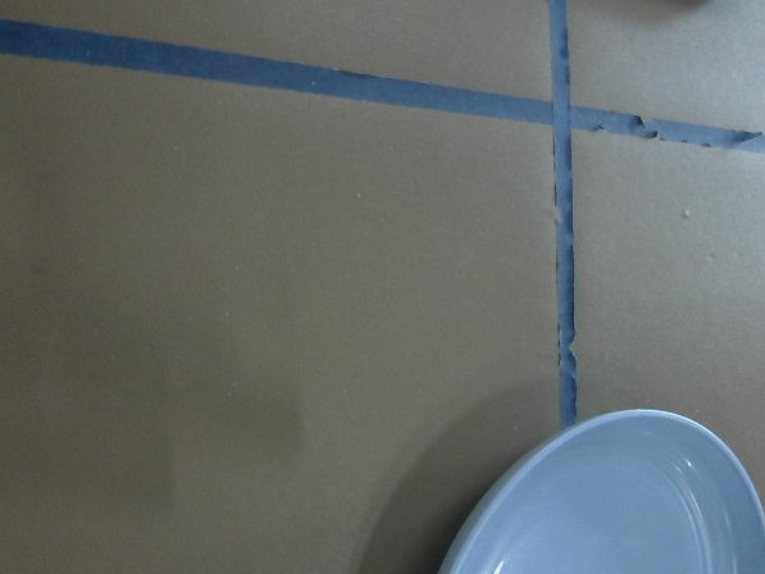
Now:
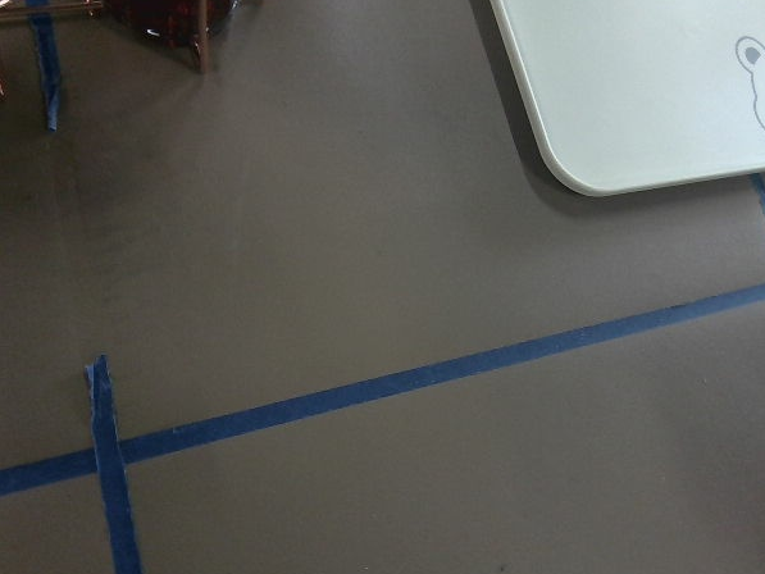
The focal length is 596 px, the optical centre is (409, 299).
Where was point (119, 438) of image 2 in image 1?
out of view
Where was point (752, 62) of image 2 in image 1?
out of view
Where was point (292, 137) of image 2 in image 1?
out of view
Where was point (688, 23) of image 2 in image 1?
out of view
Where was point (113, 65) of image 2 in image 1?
out of view
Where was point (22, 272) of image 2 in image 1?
out of view
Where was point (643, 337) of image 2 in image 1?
[266, 96]
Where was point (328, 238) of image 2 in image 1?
out of view
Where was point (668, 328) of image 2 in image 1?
[318, 98]
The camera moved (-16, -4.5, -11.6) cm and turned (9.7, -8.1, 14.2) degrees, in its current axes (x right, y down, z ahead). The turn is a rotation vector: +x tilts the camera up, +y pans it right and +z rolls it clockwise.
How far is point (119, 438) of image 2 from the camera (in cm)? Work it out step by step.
Match in image 1: out of view, so can't triangulate
Depth ≈ 24.3 cm
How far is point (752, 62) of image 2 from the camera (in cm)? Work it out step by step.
Match in image 1: out of view, so can't triangulate
Depth ≈ 41.5 cm
